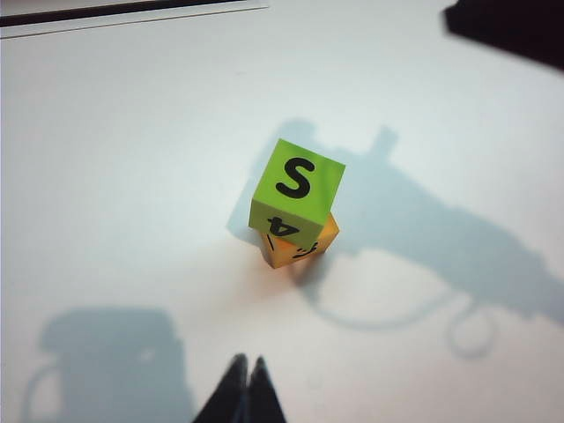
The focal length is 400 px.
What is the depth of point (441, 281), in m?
0.367
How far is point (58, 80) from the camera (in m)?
0.389
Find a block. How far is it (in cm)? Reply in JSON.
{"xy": [296, 189], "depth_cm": 26.8}
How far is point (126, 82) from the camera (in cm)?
40.0
